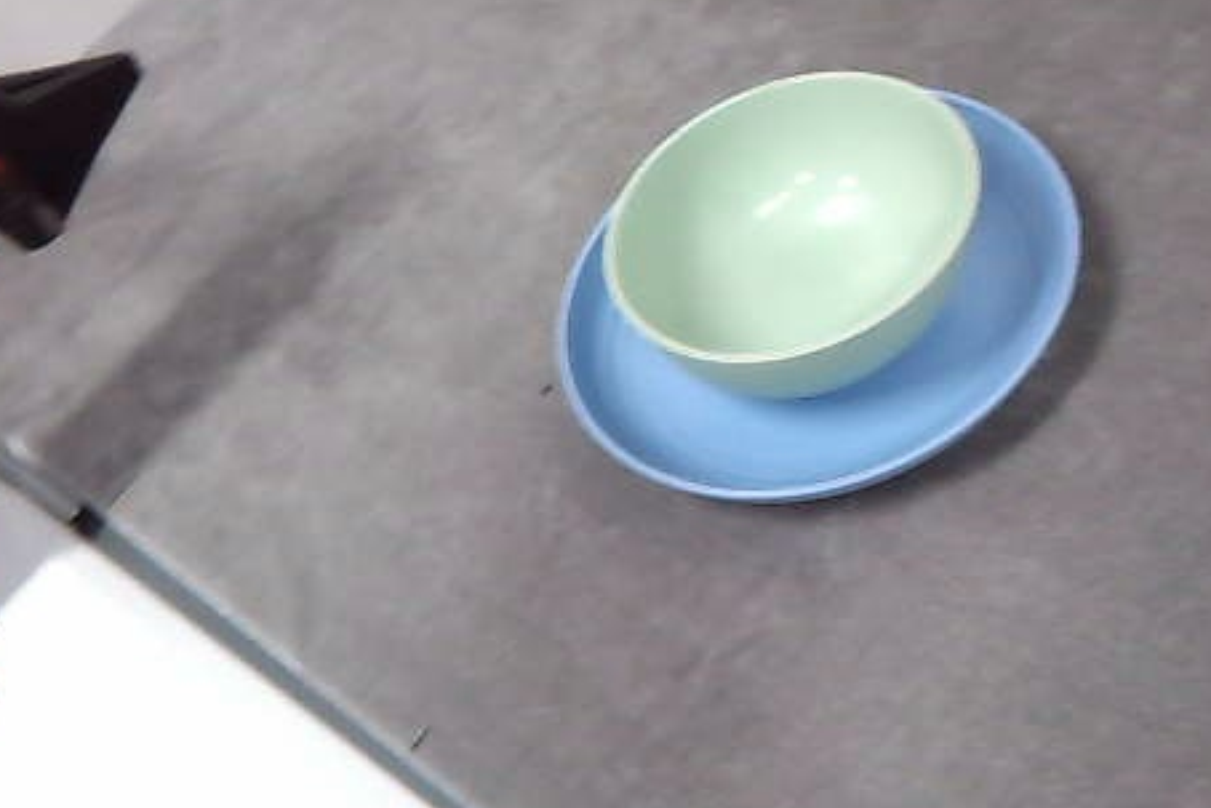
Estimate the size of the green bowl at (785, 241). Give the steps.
True span ≈ 13.4 cm
Edge pixels: (697, 373), (894, 77)
Span in the image = √((894 - 697)² + (373 - 77)²) = 356 px
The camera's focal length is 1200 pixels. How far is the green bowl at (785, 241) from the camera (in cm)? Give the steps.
Distance = focal length · true span / span in the image = 1200 · 13.4 / 356 = 45.2 cm
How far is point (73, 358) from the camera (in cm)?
61.6
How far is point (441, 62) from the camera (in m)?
0.642
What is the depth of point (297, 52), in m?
0.689
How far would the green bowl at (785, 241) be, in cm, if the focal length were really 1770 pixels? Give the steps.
Distance = focal length · true span / span in the image = 1770 · 13.4 / 356 = 66.6 cm
